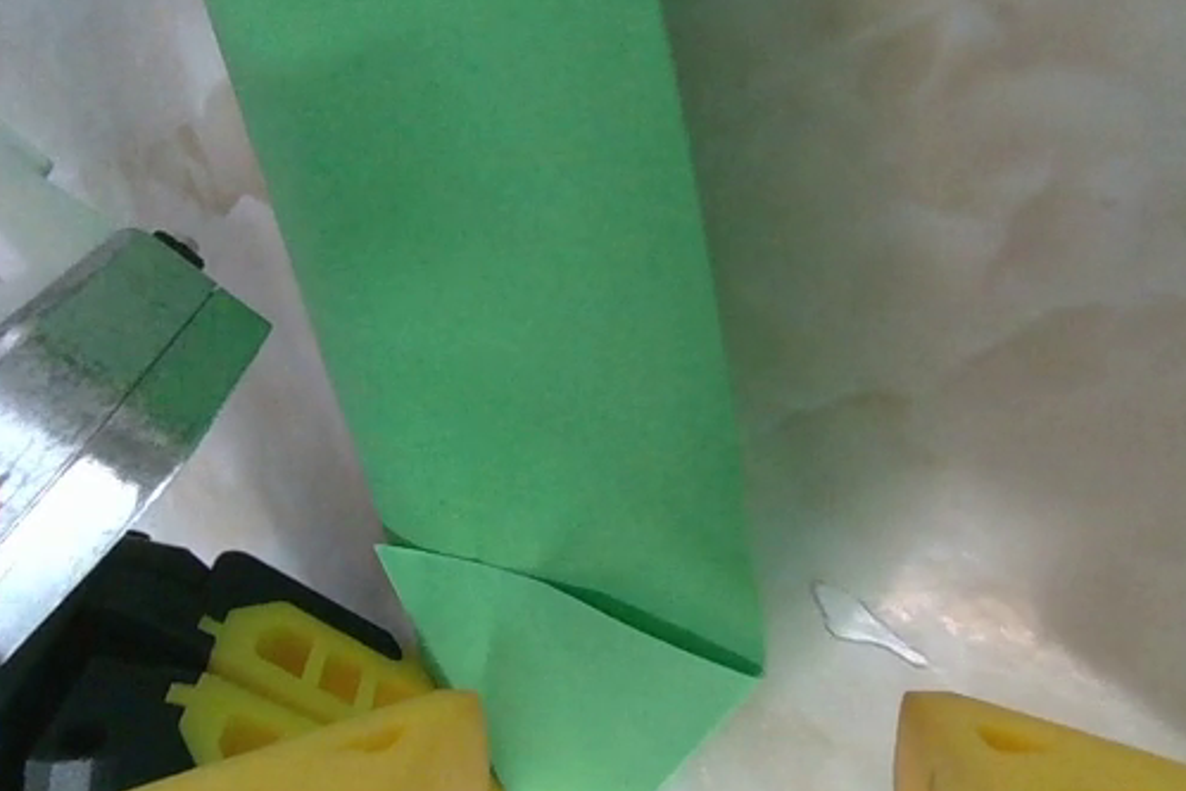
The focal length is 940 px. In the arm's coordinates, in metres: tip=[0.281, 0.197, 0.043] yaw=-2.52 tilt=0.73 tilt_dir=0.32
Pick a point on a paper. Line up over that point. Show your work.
Paper: pixel (486, 257)
Where the gripper would land: (864, 614)
Offset right in the picture ≈ -0.056 m
Offset up in the picture ≈ 0.042 m
Picture right, in the arm's axes = (cos(yaw), sin(yaw)) = (cos(-2.52), sin(-2.52)) = (-0.813, -0.582)
Picture up, in the arm's axes = (-sin(yaw), cos(yaw)) = (0.582, -0.813)
Move = offset right × picture right + offset up × picture up = -0.056 × (-0.813, -0.582) + 0.042 × (0.582, -0.813) = (0.070, -0.002) m
Goal = tip + move = (0.281, 0.197) + (0.070, -0.002) = (0.351, 0.195) m
Distance to move = √(0.070² + (-0.002)²) = 0.070 m
Lined up before the move (within 0.02 m)? 0.070 ≥ 0.02, so no
